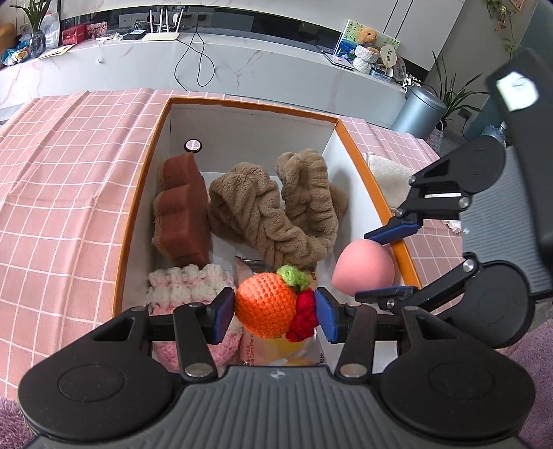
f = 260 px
Query: Are the camera and the orange-rimmed box at (361,161) separated by more than 0.1 meters?
[A] No [B] Yes
Result: B
Query: Are the camera and point (417,48) separated by more than 0.65 meters?
[A] Yes [B] No
Result: A
Query: Are the camera and point (423,37) separated by more than 3 meters?
[A] Yes [B] No
Result: B
Query: Are the camera and point (431,204) separated by more than 0.4 meters?
[A] No [B] Yes
Result: A
Query: Are the camera and point (166,74) separated by more than 2 meters?
[A] Yes [B] No
Result: B
Query: Are the camera and point (199,221) separated by more than 0.2 meters?
[A] Yes [B] No
Result: A
Query: What is the distance between the camera and point (236,145)?
[A] 0.114 meters [B] 0.234 meters [C] 0.334 meters [D] 0.163 meters
Result: C
Query: At what distance from the camera does point (477,106) appear?
[A] 0.808 meters [B] 1.715 meters
Result: B
